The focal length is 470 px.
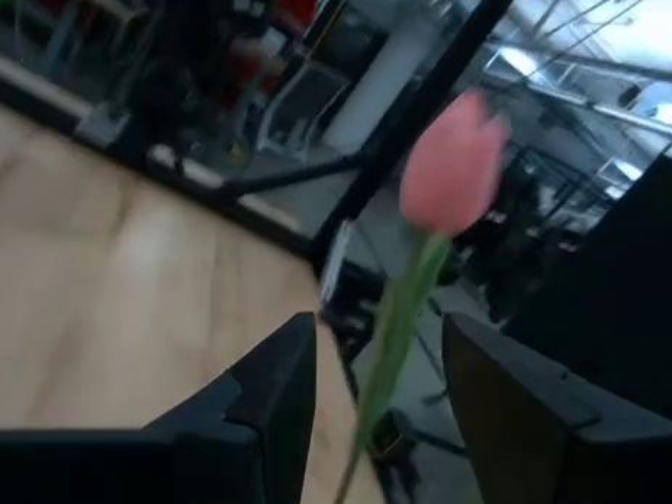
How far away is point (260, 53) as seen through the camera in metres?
2.714

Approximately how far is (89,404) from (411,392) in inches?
95.77

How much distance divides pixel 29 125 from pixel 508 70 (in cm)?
503.6

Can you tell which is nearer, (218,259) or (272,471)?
(272,471)

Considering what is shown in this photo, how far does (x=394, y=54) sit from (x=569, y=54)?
1.737 m

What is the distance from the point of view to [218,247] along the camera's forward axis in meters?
0.710

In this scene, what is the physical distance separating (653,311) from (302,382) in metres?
1.973

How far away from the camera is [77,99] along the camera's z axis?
30.67 inches

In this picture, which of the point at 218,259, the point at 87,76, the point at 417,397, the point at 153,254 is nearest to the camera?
the point at 153,254

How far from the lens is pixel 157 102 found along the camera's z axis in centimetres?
68.6

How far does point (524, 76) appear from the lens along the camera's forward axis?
4.789 m

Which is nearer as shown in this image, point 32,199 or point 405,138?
point 32,199

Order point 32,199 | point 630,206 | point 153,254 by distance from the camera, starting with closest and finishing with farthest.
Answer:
point 32,199 < point 153,254 < point 630,206

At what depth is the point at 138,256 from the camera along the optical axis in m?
0.565

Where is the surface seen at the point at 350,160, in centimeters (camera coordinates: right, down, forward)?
(2.5, -15.9, 82.2)

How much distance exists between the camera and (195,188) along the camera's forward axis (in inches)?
31.24

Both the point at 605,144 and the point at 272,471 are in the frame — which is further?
the point at 605,144

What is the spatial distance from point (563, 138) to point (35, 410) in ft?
16.727

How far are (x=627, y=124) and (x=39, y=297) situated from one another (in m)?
5.194

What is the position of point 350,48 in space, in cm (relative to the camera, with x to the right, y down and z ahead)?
(13.6, -190.7, 440.8)

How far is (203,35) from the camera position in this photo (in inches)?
23.08

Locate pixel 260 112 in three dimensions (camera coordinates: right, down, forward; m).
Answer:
(-0.503, -0.930, 3.143)

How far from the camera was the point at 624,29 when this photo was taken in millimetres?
4347
